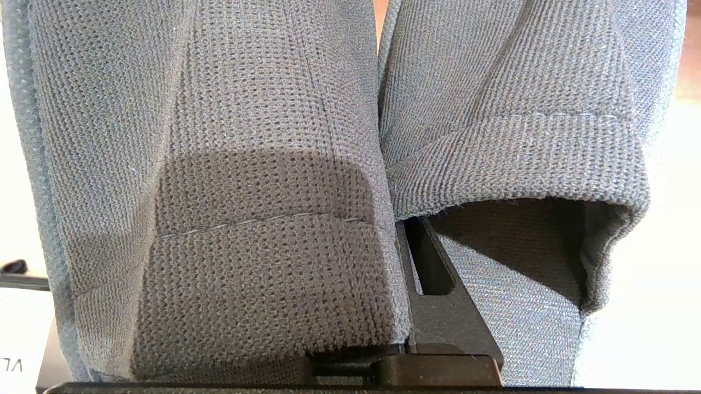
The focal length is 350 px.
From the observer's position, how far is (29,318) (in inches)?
13.28

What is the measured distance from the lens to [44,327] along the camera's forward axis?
0.338 metres

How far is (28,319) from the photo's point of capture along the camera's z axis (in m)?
0.337

